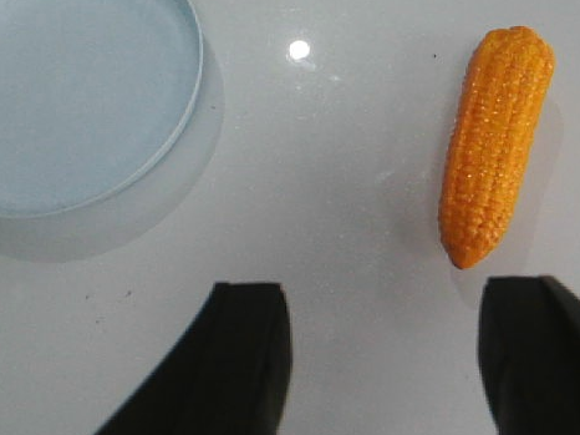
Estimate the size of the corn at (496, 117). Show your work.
Physical size ~ 13.4 cm
Edges: (455, 264), (522, 26)
Size in the image = sqrt((522 - 455)**2 + (264 - 26)**2) = 247 px
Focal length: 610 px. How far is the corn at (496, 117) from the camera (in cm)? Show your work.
Depth = focal length * physical size / size in the image = 610 * 13.4 / 247 = 33.1 cm
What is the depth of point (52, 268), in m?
0.349
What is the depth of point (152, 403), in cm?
8.1
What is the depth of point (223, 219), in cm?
35.2
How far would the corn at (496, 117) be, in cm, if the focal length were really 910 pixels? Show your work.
Depth = focal length * physical size / size in the image = 910 * 13.4 / 247 = 49.4 cm
